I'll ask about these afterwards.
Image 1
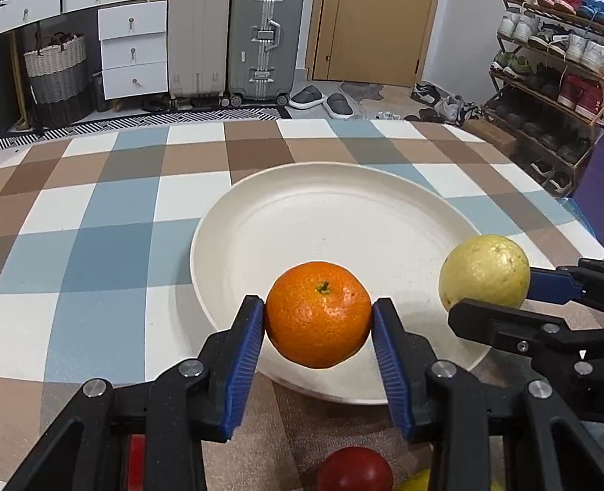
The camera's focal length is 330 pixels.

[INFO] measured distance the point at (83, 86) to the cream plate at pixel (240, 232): 1.941 metres.
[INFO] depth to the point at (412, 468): 0.142 metres.
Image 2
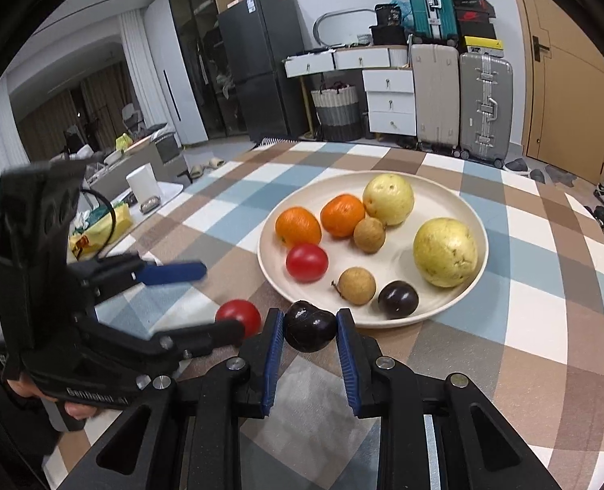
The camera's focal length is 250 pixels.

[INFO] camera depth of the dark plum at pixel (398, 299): 0.148 metres.
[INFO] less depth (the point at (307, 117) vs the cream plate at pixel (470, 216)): The cream plate at pixel (470, 216).
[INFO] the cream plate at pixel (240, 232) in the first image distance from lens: 0.249 metres.
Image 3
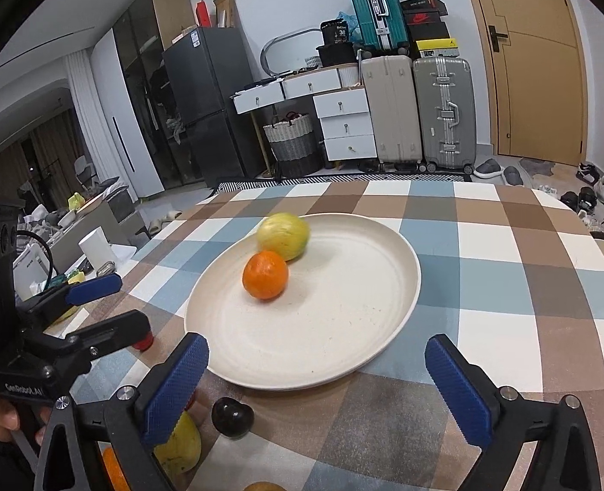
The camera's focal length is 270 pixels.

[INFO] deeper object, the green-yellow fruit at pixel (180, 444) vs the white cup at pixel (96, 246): The white cup.
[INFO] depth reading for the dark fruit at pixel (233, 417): 0.132 metres.
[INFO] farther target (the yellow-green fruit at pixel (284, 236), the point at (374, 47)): The point at (374, 47).
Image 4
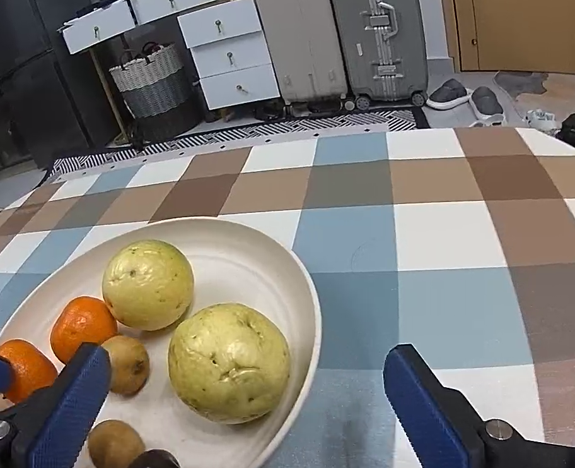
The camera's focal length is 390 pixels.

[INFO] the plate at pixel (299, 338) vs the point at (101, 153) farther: The point at (101, 153).
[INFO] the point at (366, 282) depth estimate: 0.220 metres.
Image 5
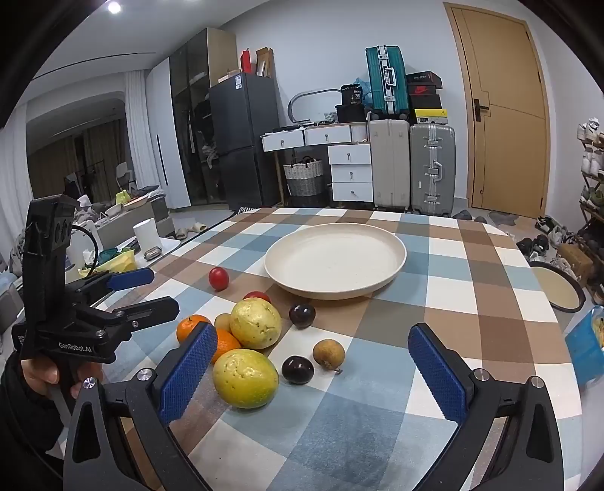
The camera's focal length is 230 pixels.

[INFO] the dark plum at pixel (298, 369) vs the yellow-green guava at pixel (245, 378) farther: The dark plum.
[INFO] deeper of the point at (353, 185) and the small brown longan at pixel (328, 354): The point at (353, 185).
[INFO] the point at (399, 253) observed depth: 0.323 metres.
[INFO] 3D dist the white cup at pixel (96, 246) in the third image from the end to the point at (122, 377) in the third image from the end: 0.648 metres.
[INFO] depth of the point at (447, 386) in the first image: 0.068 metres.
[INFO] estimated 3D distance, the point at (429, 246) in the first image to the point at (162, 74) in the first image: 1.791 metres.
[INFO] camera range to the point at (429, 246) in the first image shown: 0.262 metres.
